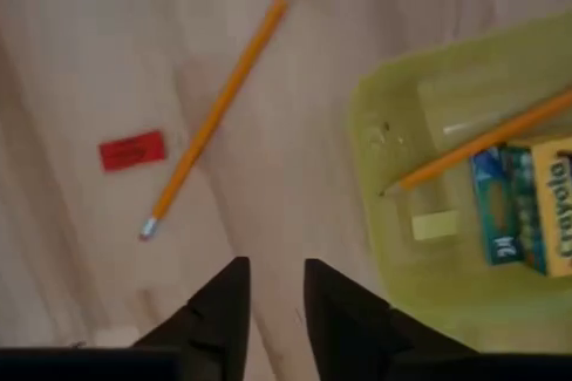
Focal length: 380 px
(1) To get the tool pointing straight at the orange pencil at (211, 120), which way do I go and by how much (cm)? Round it.
Solution: 3cm left, 3cm up.
(2) I need the approach-axis distance from the fingertips to the small pale yellow block at (435, 225). [cm] Round it.
Solution: 12cm.
(3) Along the approach direction, how far must the gripper still advance to reach the orange pencil at (211, 120) (cm)? Round it.
Solution: 15cm.
(4) What about the crayon box at (553, 195), within 30cm of the jaw tips? (yes/no)
Solution: Yes.
(5) Do I correct left or right to get aligned with the small pale yellow block at (435, 225)?
Solution: Right.
